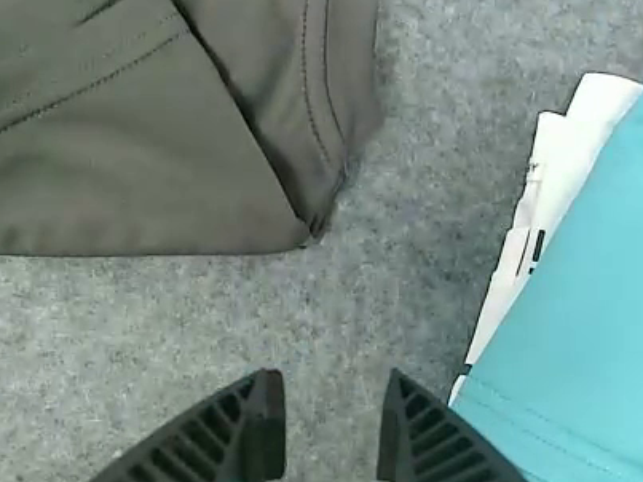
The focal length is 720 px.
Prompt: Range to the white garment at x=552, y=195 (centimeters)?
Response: 27 cm

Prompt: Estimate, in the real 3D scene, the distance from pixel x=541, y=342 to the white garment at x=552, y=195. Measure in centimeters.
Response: 6 cm

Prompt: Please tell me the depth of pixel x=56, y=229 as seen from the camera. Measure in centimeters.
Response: 25 cm

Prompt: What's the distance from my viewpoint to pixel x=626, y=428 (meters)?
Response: 0.24 m

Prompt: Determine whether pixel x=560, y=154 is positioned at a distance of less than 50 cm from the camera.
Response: yes

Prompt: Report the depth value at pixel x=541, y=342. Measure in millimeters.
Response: 237 mm

